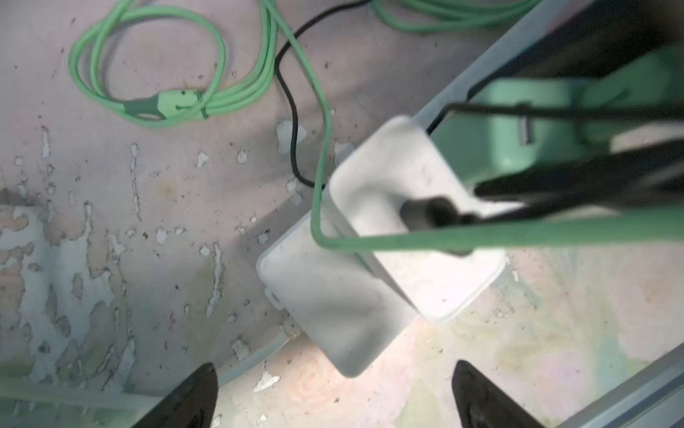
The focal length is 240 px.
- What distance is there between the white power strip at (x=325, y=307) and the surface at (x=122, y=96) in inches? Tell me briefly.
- Best guess: 6.4 inches.
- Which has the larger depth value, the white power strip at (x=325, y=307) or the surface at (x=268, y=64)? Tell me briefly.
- The surface at (x=268, y=64) is the farther one.
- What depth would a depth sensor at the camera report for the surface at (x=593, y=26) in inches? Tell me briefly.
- Depth: 2.0 inches.
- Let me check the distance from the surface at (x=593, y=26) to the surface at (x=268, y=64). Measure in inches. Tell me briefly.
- roughly 5.7 inches
